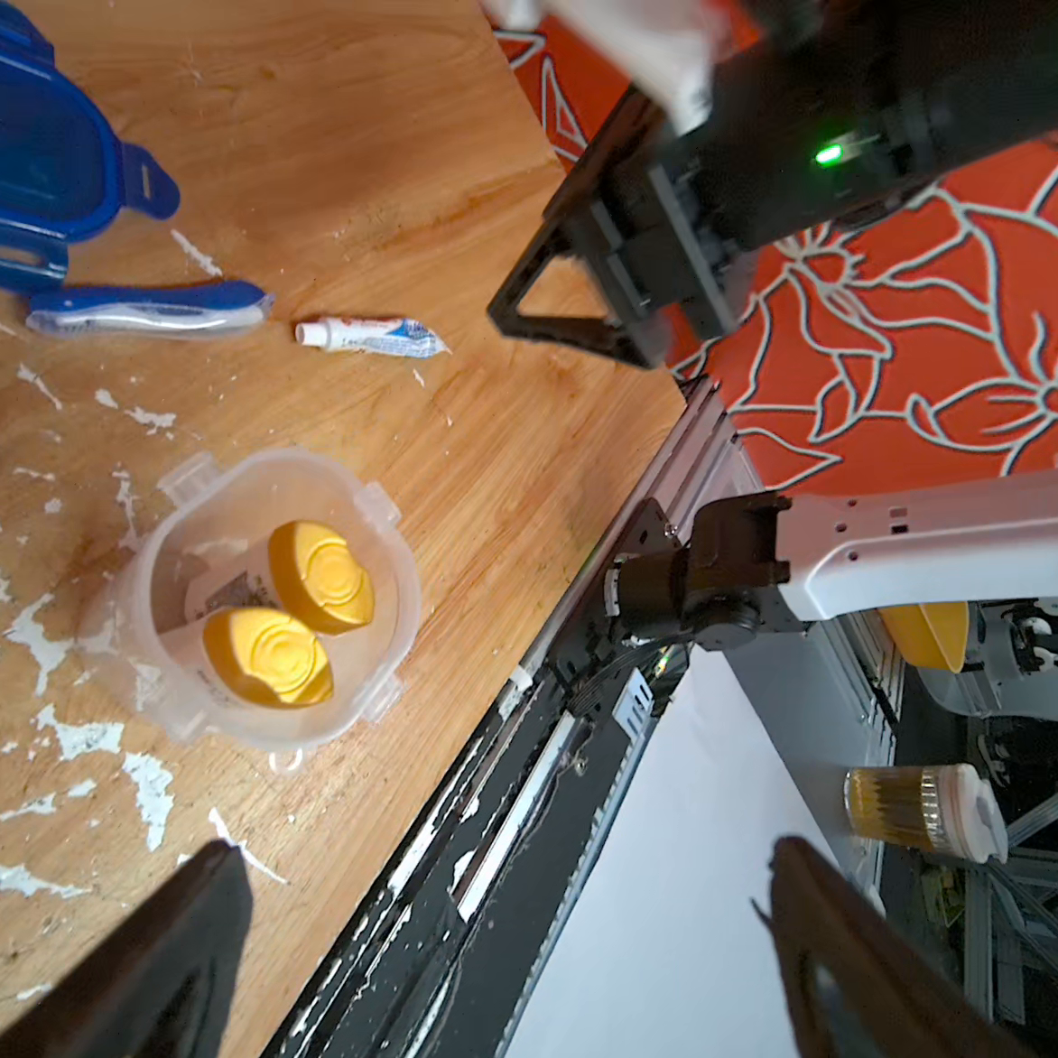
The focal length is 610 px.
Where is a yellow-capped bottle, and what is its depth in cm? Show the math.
Location: (255, 656)
Edge pixels: (248, 607), (248, 703)
Size in the image = 703 - 607 = 96 px
Real size ~ 2.8 cm
Depth = focal length * real size / size in the image = 610 * 2.8 / 96 = 17.8 cm
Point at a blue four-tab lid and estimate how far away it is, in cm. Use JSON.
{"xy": [2, 141], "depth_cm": 26.2}
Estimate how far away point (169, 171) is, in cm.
31.7
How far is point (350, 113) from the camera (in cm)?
40.9
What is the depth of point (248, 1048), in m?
0.26
